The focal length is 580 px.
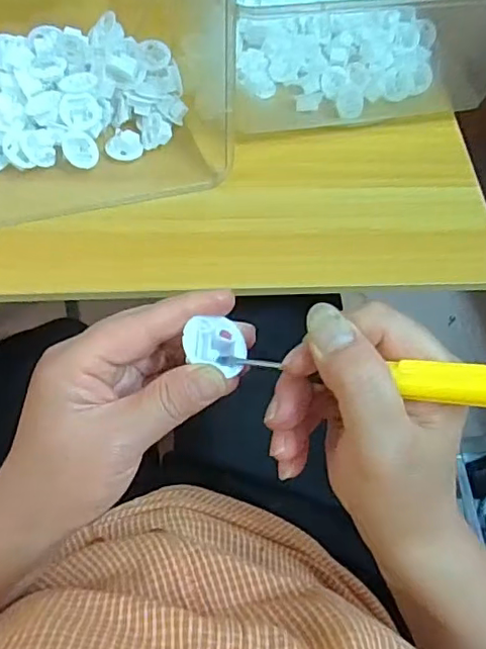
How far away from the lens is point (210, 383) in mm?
253

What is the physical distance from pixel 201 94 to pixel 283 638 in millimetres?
471

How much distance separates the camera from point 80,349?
257mm

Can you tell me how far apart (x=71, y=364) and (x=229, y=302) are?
0.08 m

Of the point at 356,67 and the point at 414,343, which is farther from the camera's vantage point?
the point at 356,67

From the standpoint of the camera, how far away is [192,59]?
545mm

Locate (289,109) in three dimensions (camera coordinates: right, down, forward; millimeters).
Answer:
(45, -209, 570)

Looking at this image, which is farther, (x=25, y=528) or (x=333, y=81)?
(x=333, y=81)

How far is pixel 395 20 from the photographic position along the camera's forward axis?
2.103 feet

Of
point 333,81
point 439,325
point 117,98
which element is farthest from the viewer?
point 439,325

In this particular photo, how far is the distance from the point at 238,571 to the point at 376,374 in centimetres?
14.5

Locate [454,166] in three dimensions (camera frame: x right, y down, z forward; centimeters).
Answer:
(20.5, -15.3, 56.8)

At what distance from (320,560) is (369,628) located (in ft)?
0.41

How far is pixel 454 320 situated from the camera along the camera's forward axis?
113.6cm

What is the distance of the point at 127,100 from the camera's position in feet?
1.74

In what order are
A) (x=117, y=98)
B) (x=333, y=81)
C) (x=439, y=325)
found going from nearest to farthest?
(x=117, y=98) < (x=333, y=81) < (x=439, y=325)

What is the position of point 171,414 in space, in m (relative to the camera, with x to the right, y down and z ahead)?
(-0.032, 0.040, 0.254)

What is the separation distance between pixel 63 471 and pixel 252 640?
107 mm

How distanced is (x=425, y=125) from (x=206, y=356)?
17.16 inches

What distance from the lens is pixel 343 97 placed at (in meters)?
0.58

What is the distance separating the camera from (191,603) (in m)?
0.29

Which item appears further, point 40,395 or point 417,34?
point 417,34

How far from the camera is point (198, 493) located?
1.290 ft
